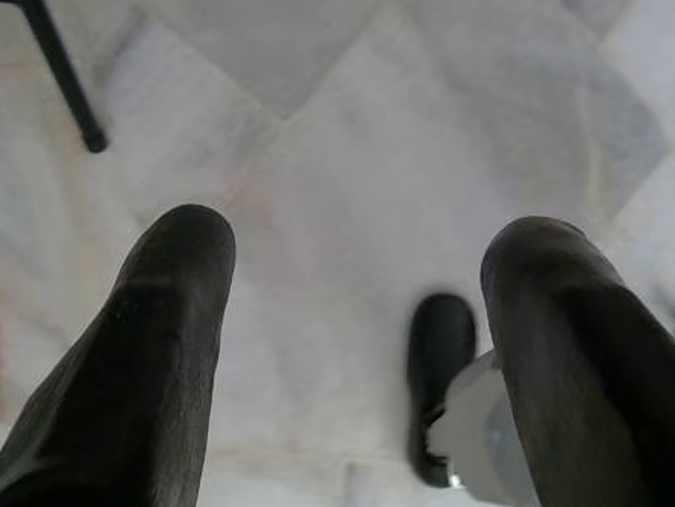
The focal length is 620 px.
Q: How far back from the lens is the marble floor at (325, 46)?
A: ~64.5 cm
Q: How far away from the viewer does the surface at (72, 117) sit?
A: ~64.9 cm
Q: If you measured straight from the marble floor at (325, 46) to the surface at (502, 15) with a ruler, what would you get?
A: ~18.9 cm
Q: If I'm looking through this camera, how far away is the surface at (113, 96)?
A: ~64.7 cm
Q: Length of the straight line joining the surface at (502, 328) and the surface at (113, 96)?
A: ~63.7 cm
